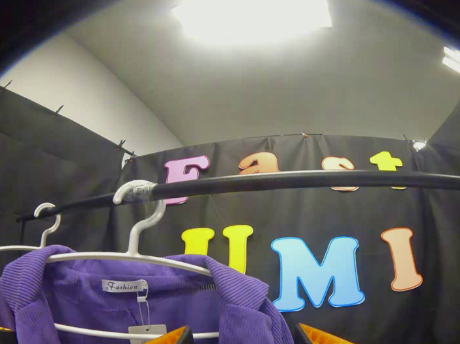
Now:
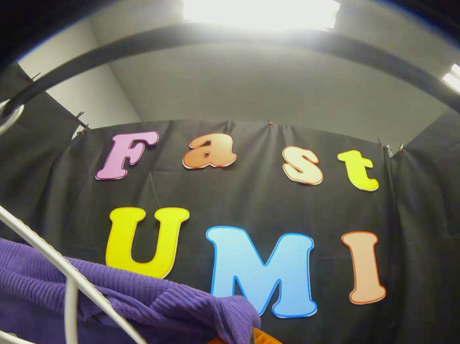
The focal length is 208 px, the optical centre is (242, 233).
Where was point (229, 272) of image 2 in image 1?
[293, 274]
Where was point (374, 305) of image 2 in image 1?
[413, 291]
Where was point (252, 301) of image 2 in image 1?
[312, 296]
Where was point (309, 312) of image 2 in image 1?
[358, 301]
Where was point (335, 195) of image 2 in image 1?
[372, 197]
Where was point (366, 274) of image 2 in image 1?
[404, 264]
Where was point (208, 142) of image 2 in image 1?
[255, 161]
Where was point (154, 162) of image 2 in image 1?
[211, 185]
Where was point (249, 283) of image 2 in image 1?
[309, 281]
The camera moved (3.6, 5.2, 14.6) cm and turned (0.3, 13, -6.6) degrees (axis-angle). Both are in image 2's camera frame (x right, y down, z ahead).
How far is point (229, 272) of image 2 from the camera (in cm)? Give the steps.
Same point in image 1: (293, 274)
Lens distortion: too large to triangulate
Estimated depth ≈ 58.7 cm
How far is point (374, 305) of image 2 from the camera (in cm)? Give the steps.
Same point in image 1: (413, 291)
Lens distortion: too large to triangulate
Estimated depth ≈ 56.9 cm
